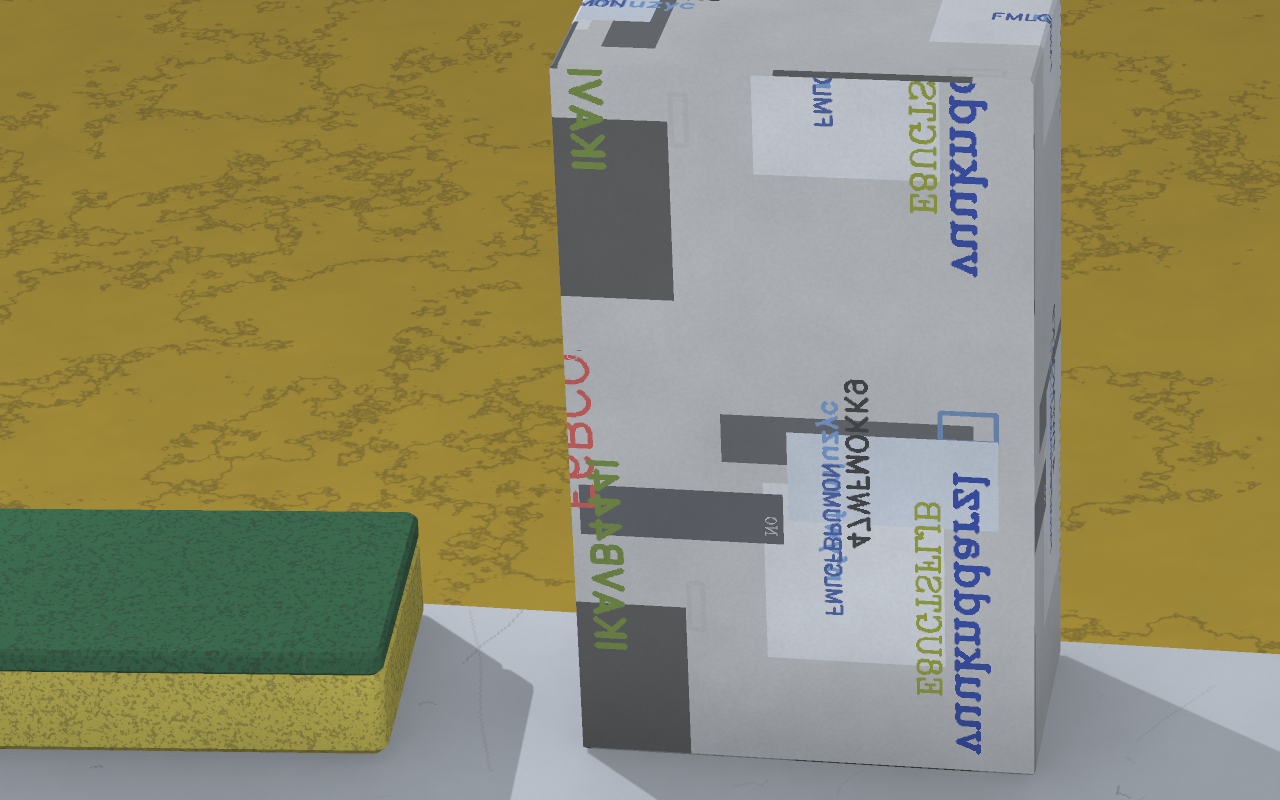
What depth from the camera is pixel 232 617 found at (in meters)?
1.133

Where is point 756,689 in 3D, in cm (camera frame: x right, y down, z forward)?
(2.6, 6.6, 111.1)

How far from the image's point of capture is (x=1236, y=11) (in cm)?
339.8

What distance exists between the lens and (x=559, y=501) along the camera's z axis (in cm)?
278.7

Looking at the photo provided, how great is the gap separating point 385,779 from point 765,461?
0.118 meters

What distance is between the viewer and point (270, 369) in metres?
2.953

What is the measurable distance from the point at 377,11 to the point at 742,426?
240.1 centimetres

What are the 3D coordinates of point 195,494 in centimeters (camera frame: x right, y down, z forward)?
(-25.5, 5.4, 281.1)

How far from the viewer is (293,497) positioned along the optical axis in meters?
2.804

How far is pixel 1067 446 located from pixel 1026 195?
1789mm

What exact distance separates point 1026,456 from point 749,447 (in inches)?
2.42

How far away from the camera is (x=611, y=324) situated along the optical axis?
1076 millimetres

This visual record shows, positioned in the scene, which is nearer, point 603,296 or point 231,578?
point 603,296

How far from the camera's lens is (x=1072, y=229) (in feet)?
10.132

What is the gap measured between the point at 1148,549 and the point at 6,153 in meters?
0.925

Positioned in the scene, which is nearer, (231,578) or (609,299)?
(609,299)

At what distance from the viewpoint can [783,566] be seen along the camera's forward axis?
109.6cm

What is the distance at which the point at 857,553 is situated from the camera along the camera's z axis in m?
1.091

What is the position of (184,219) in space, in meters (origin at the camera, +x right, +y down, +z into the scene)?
(-0.293, -0.116, 3.153)

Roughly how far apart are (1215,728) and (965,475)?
0.319ft
